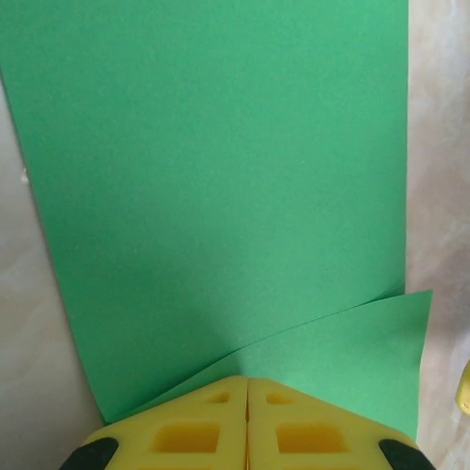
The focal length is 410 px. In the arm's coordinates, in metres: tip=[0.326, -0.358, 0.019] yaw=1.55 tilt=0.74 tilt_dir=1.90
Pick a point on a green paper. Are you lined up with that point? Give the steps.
Green paper: at (212, 144)
Where the gripper would land if lowered vertically: (243, 393)
Offset right in the image ≈ -0.008 m
Offset up in the image ≈ 0.057 m
Image right, in the arm's axes = (cos(yaw), sin(yaw)) = (cos(1.55), sin(1.55)) = (0.021, 1.000)
Image up, in the arm's axes = (-sin(yaw), cos(yaw)) = (-1.000, 0.021)
Move = offset right × image right + offset up × image up = -0.008 × (0.021, 1.000) + 0.057 × (-1.000, 0.021) = (-0.057, -0.007) m
Target = tip + move = (0.326, -0.358) + (-0.057, -0.007) = (0.269, -0.365) m
Length of the move = √((-0.057)² + (-0.007)²) = 0.057 m
Lined up (within 0.02 m)? 0.057 ≥ 0.02, so no
